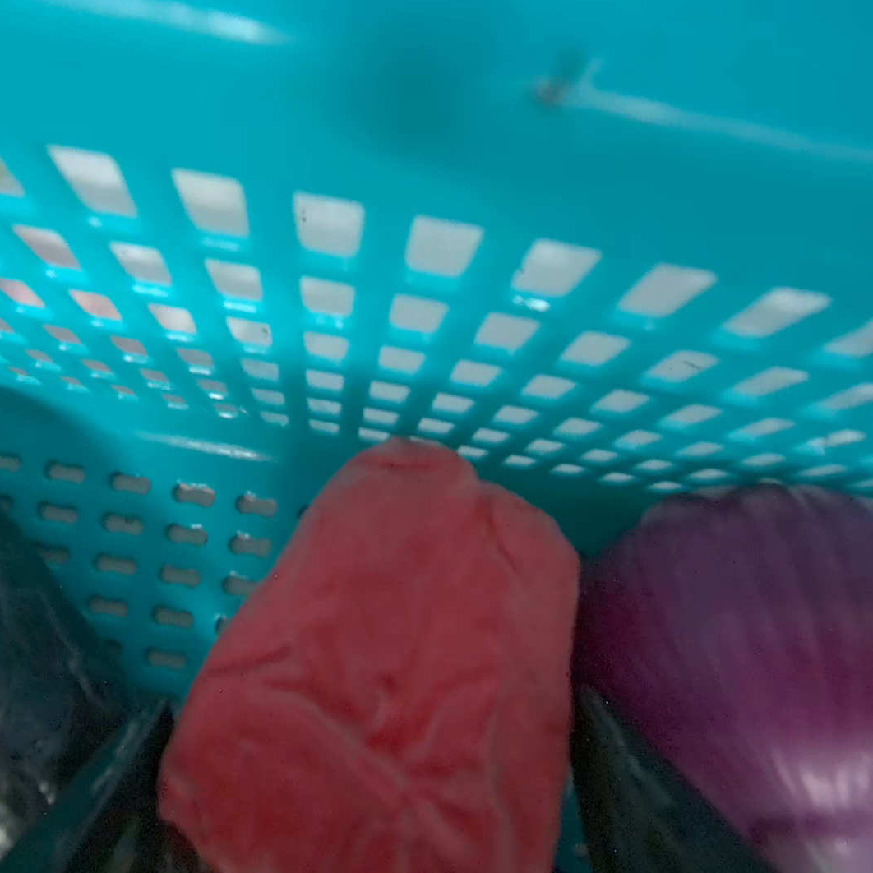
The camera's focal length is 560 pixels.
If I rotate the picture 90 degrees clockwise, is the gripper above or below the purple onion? Above
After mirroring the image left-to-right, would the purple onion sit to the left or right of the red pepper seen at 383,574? Left
